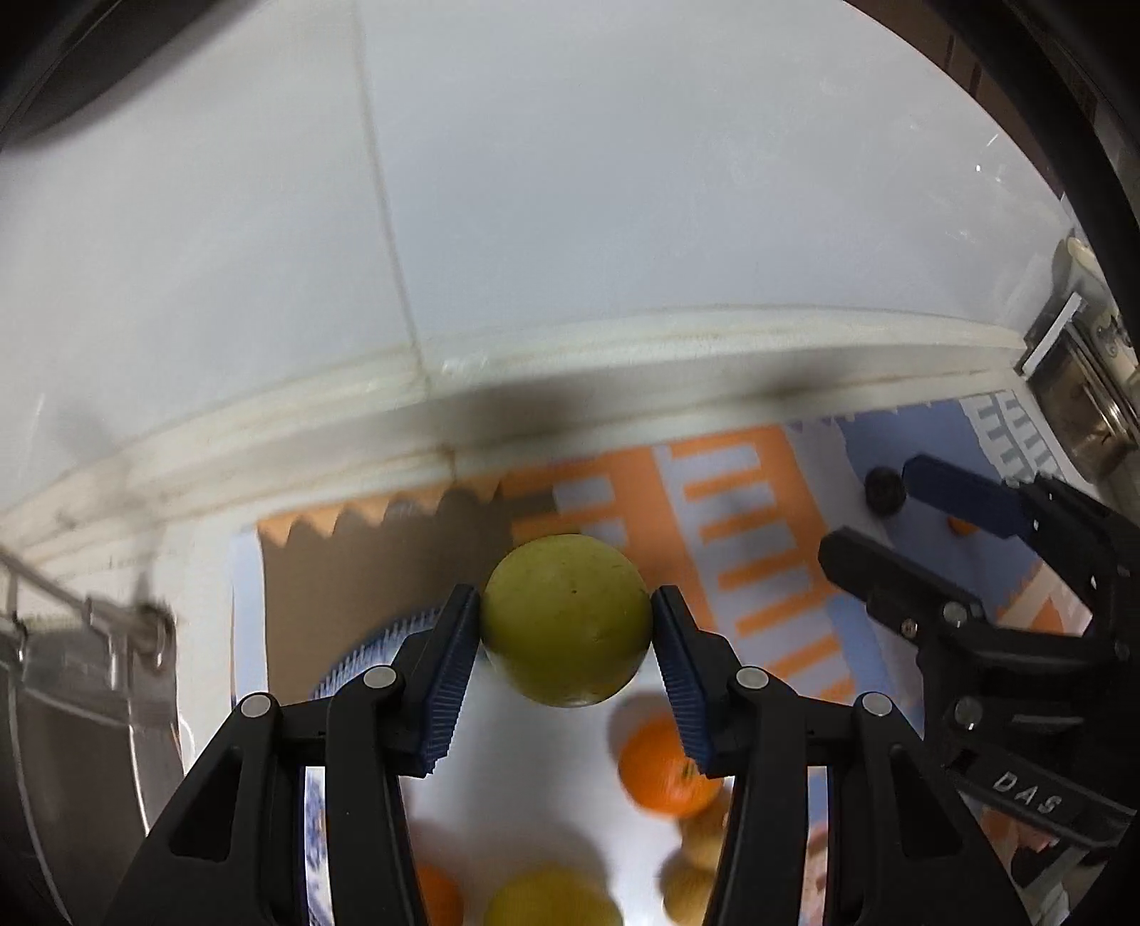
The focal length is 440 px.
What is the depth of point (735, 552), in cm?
19.7
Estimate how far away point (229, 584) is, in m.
0.173
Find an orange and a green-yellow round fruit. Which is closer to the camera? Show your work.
Orange: at (659, 776), depth ~ 11.6 cm
Green-yellow round fruit: at (568, 618), depth ~ 9.5 cm
Compare the depths: 9.5 < 11.6
Closer: green-yellow round fruit
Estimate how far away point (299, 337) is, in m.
0.159
